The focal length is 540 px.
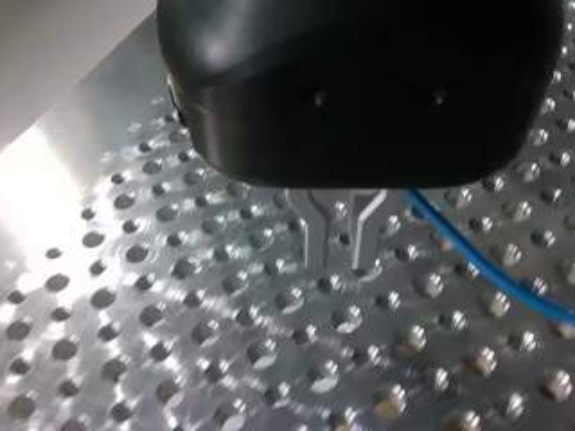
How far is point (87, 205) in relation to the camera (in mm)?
219

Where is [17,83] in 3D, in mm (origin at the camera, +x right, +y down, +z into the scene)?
(-141, -69, 292)

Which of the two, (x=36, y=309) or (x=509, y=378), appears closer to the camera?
(x=509, y=378)

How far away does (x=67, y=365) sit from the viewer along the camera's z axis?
0.172m

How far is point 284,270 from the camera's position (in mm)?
186

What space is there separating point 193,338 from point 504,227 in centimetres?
11.1

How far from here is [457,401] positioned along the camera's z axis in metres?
0.149

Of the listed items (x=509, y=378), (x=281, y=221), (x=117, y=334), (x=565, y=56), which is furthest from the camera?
(x=565, y=56)

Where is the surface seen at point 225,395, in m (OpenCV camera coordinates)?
(-0.018, 0.053, 0.159)

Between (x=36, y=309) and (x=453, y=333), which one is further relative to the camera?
(x=36, y=309)

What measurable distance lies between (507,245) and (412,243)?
3.1cm

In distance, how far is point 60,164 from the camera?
0.239 metres

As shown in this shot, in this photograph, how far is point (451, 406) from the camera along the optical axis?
0.486 ft

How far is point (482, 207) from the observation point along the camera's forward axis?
19.3 centimetres

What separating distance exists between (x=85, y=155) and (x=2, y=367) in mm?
99

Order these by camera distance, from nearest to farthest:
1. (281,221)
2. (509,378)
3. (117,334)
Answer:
(509,378) → (117,334) → (281,221)

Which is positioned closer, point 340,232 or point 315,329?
point 315,329

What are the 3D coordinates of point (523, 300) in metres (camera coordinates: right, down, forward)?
(0.073, 0.026, 0.166)

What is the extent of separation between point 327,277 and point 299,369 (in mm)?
34

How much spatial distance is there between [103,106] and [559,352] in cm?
21.7

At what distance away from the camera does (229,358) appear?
0.167 meters

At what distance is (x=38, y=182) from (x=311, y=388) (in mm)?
149

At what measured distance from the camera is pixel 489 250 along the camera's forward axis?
180 mm
